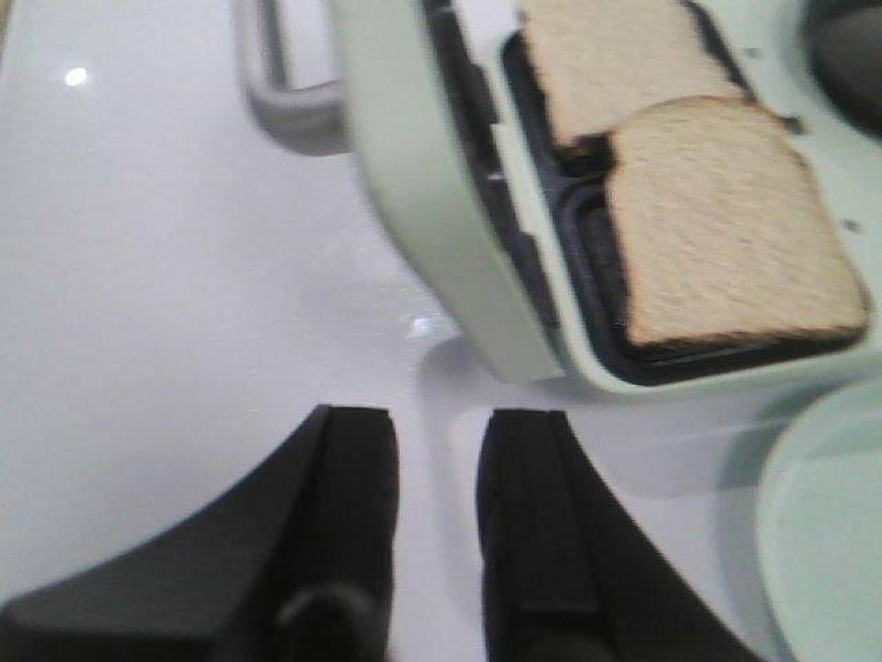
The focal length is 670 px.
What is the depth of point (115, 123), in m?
0.55
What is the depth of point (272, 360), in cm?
43.4
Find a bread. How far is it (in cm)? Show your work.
Position in the image: (733, 255)
Opposite edges: (714, 100), (749, 340)
Size in pixels = √((749 - 714)² + (340 - 100)²) = 243 px
Real size ≈ 12.0 cm
Depth = focal length · real size / size in pixels = 670 · 12.0 / 243 = 33.1 cm
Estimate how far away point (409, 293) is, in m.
0.44
